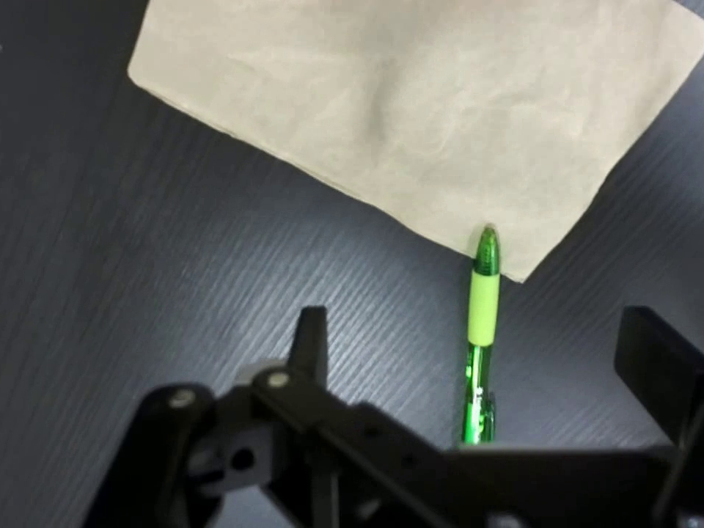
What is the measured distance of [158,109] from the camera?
205 millimetres

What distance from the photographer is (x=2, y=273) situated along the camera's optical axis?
0.244 meters

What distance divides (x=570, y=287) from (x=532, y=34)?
3.95 inches

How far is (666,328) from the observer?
0.136 meters

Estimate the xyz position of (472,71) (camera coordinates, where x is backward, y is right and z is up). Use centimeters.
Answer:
(-18.8, 4.3, 6.8)

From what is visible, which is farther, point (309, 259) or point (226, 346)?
point (226, 346)

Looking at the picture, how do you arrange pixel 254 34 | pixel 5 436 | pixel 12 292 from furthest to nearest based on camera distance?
1. pixel 5 436
2. pixel 12 292
3. pixel 254 34

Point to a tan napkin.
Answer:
[409,96]

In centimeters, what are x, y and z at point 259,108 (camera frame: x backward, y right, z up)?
(-20.1, -3.4, 5.7)

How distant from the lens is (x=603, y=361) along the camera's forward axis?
23.4 cm

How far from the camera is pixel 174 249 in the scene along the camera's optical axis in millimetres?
230

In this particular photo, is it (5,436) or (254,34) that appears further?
(5,436)

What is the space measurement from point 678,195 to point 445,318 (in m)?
0.102

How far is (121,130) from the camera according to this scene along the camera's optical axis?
0.210 metres

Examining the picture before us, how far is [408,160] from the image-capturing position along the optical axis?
8.02 inches

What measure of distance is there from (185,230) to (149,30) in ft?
0.250

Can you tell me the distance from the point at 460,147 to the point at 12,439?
272 millimetres

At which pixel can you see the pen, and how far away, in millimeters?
(482,307), 218 millimeters

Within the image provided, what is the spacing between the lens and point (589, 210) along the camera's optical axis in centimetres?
20.6
